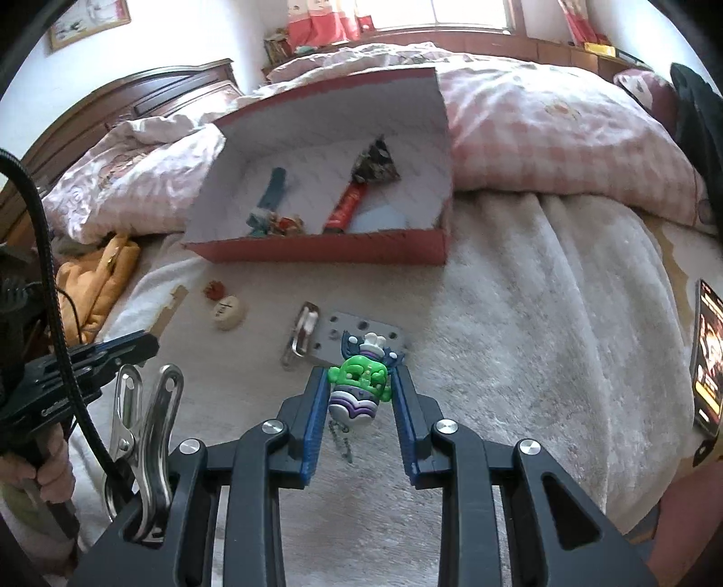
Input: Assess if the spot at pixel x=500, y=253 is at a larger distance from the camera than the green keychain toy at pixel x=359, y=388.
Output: yes
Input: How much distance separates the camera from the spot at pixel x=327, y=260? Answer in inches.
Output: around 9.6 inches
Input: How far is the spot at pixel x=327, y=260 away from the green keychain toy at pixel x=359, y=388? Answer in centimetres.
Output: around 15.6 centimetres
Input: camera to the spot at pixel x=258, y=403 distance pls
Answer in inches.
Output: around 6.8 inches
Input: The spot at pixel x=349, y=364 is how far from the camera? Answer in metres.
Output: around 0.119 metres
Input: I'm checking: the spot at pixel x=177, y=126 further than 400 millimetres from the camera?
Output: yes
